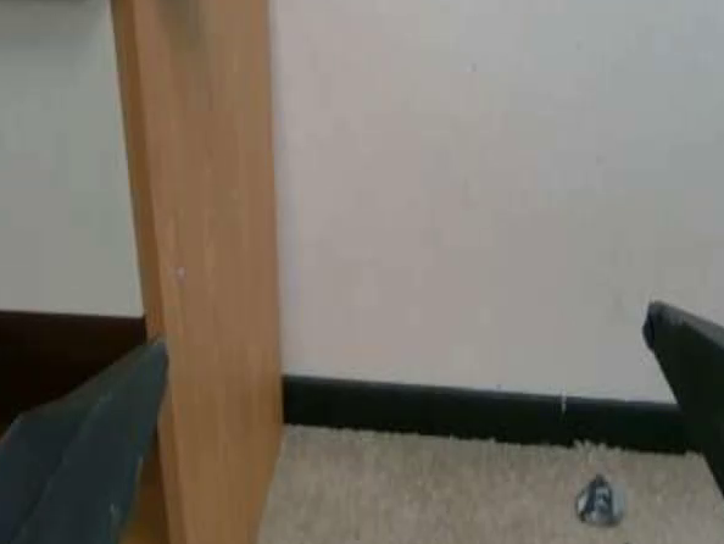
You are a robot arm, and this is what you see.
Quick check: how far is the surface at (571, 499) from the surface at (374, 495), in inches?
around 8.9in
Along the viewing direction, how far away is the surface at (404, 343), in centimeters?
around 72.2cm
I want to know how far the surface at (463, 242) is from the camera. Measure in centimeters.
around 67.8cm
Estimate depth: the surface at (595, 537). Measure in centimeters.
around 63.5cm
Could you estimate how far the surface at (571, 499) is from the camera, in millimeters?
around 678mm
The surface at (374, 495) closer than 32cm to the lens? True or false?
false
